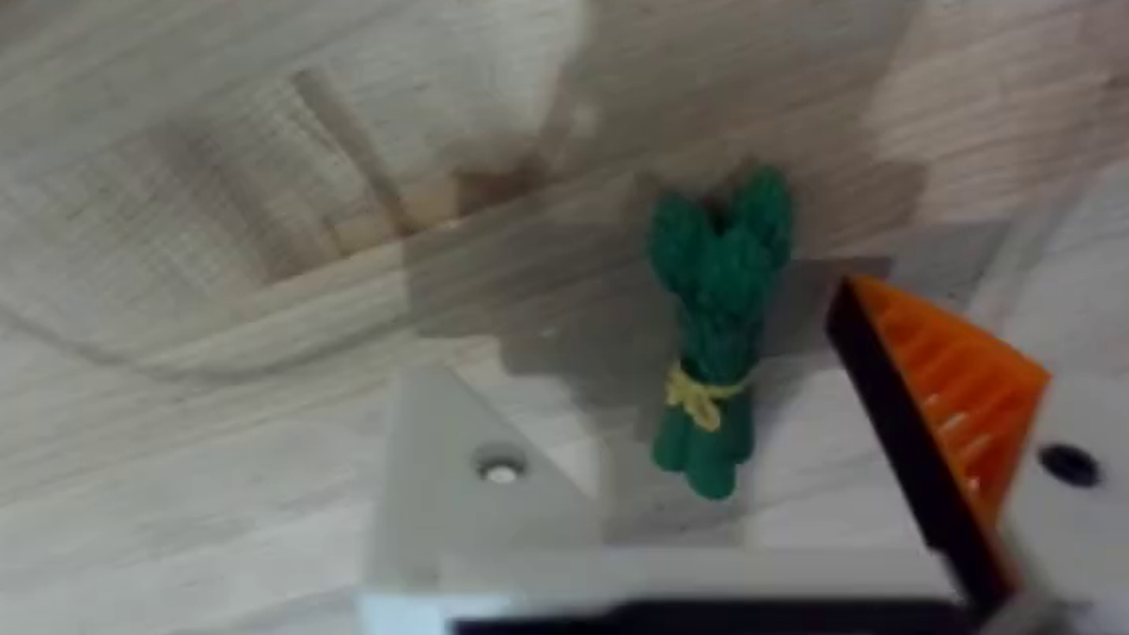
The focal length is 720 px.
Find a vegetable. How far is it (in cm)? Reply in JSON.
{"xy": [711, 341], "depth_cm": 17.1}
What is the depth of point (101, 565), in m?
0.250
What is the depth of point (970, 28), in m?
0.163
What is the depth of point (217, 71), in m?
0.161
